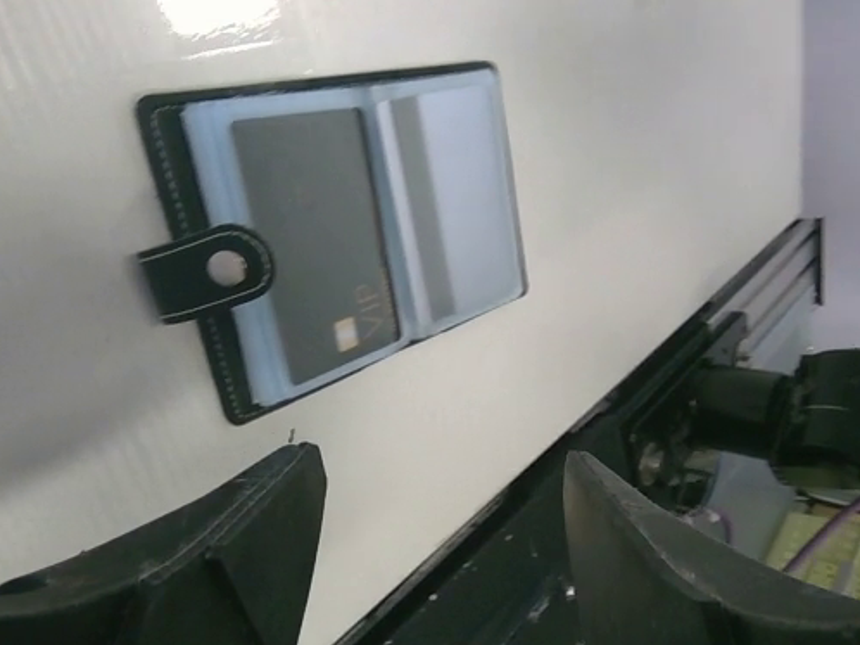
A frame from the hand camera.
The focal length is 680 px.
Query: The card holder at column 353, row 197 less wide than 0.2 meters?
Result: Yes.
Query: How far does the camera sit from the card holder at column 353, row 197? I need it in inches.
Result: It's roughly 9.3 inches from the lens.
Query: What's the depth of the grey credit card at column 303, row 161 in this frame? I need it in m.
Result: 0.220 meters or so.
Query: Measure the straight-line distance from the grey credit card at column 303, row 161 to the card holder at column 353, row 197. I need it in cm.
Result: That's roughly 2.3 centimeters.
